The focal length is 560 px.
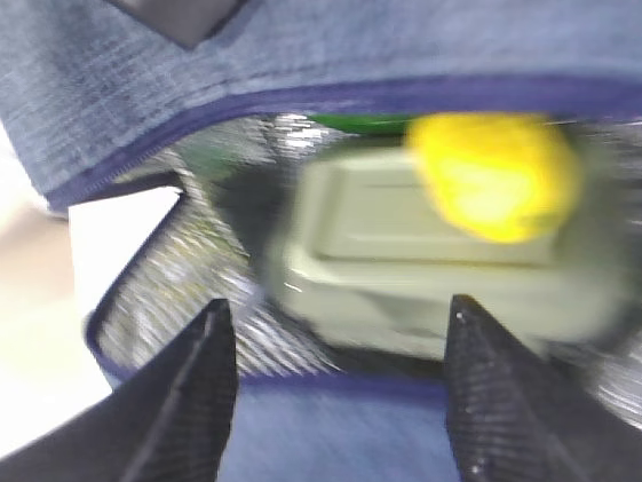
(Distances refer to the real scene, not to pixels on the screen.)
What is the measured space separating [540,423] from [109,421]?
0.187 feet

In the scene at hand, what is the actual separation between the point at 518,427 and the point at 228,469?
0.746ft

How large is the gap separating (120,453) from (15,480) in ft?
0.036

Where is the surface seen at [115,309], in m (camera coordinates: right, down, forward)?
(-0.125, 0.042, 0.351)

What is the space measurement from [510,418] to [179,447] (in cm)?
4.9

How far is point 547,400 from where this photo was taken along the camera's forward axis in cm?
8.0

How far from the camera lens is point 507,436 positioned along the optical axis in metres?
0.083

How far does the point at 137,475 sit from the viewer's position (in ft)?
0.226

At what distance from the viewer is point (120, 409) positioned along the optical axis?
8.1 centimetres

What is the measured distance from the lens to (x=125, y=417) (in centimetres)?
7.8

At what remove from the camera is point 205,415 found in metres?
0.100

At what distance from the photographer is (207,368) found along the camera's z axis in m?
0.099

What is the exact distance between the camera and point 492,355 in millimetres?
93

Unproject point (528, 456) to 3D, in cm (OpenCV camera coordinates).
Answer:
(2.7, 2.8, 7.4)

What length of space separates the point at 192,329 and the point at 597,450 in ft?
0.225

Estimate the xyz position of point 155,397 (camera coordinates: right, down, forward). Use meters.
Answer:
(-0.024, 0.023, 0.084)

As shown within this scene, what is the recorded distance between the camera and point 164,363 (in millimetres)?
94

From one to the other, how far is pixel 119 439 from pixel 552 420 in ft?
0.183
